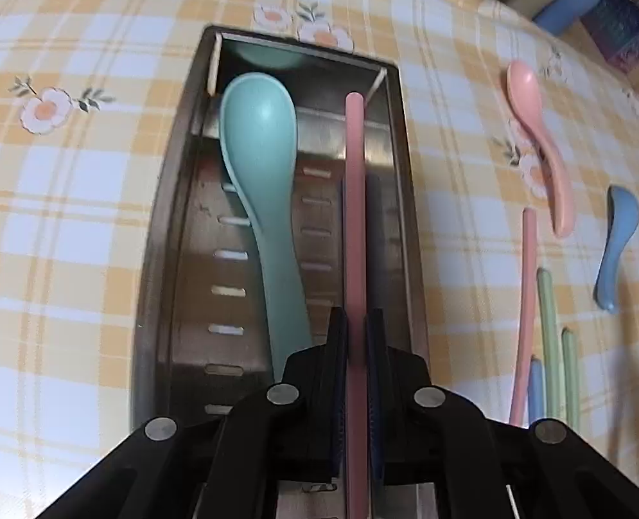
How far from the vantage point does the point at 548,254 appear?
222 millimetres

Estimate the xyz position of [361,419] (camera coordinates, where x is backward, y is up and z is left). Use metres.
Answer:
(-0.117, -0.051, -0.012)

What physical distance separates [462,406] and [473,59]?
0.947ft

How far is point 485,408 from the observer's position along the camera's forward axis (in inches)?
6.85

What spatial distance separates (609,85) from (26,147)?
1.918ft

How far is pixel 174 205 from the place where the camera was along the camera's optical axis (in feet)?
0.41

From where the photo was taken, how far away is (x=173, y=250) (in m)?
0.15

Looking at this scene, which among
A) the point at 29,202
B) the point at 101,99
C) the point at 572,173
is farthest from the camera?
the point at 572,173

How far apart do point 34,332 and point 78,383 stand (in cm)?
2.8

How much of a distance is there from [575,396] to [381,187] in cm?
17.1

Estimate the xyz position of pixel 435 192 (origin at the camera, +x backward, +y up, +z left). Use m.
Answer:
(-0.210, 0.037, -0.064)

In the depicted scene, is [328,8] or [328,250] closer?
[328,250]

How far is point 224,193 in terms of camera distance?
0.17 metres

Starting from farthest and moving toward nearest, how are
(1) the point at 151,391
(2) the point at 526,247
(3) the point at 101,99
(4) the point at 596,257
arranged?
(4) the point at 596,257
(2) the point at 526,247
(3) the point at 101,99
(1) the point at 151,391

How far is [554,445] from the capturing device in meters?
0.06

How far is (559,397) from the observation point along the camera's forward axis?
0.19 metres

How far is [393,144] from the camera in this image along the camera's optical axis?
0.526 feet

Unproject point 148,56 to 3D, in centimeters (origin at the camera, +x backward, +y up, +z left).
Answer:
(-18.6, 11.0, 9.9)

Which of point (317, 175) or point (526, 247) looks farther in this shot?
point (526, 247)

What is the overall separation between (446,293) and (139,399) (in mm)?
147

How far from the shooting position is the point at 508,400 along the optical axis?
179 mm

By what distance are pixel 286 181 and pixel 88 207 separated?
0.297ft

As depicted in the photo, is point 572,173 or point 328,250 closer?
point 328,250
